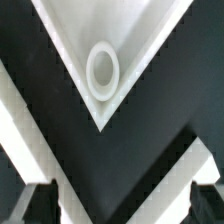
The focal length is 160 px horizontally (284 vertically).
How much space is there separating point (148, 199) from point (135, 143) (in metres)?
0.05

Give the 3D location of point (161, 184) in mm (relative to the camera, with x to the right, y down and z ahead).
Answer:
(62, 54, 204)

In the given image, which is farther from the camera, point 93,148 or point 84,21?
point 93,148

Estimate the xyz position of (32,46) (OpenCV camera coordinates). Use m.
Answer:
(-0.089, -0.040, 0.175)

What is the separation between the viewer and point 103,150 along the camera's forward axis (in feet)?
0.65

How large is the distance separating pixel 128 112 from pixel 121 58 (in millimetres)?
38

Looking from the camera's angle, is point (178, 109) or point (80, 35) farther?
point (178, 109)

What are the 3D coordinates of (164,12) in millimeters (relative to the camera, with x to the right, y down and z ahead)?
(55, -60, 173)

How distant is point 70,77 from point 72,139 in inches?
1.71

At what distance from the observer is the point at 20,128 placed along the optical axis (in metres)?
0.17

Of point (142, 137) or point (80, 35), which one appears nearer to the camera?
point (80, 35)

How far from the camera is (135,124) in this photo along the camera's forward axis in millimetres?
195

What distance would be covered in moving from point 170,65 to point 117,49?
63 mm

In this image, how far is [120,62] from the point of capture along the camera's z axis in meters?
0.18

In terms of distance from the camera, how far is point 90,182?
20.5cm

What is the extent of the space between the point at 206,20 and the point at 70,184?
195 millimetres

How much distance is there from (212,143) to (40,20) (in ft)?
0.73

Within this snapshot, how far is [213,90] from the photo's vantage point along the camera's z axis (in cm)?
19.2

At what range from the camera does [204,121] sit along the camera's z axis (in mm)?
198

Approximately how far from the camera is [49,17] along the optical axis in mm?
144

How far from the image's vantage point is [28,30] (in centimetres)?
17.2
